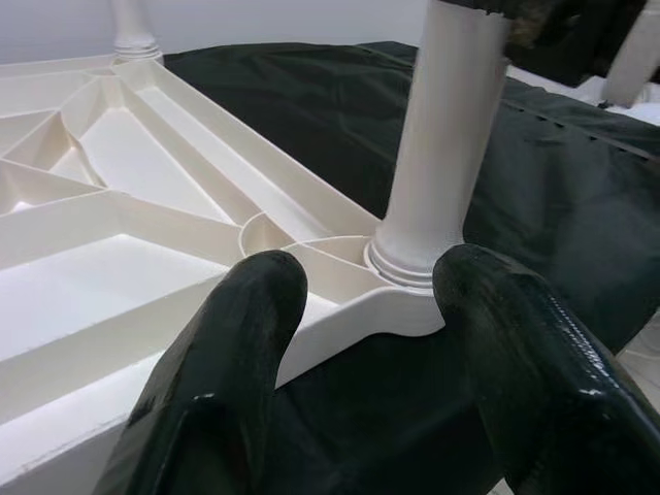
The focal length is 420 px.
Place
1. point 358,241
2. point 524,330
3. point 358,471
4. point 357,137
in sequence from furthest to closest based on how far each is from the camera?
1. point 357,137
2. point 358,241
3. point 358,471
4. point 524,330

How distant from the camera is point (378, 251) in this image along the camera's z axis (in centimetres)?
20.4

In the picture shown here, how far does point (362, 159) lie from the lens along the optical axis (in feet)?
1.177

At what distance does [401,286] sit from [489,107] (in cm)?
8.4

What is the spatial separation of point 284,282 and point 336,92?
489 millimetres

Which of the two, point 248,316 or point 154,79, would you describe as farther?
point 154,79

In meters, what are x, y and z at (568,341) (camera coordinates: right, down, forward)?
(0.035, 0.014, 0.061)

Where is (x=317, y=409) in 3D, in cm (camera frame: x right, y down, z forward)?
(-0.7, 6.8, 17.2)

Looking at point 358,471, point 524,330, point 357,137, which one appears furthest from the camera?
point 357,137

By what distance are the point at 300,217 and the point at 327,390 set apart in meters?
0.119

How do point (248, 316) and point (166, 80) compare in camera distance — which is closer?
point (248, 316)

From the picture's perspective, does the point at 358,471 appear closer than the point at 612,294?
Yes

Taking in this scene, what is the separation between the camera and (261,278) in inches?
3.20

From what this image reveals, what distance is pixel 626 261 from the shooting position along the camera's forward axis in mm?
284

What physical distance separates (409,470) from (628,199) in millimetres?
316

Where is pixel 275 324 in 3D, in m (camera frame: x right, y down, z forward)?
(-0.011, 0.015, 0.080)

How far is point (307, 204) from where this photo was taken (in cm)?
27.2

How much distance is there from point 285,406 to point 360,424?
0.032 m

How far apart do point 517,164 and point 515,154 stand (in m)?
0.026

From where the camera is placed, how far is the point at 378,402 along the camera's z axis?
0.177 meters

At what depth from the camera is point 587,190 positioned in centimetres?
36.0

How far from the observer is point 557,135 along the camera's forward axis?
46.5 cm

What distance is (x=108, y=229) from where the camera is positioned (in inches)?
8.87
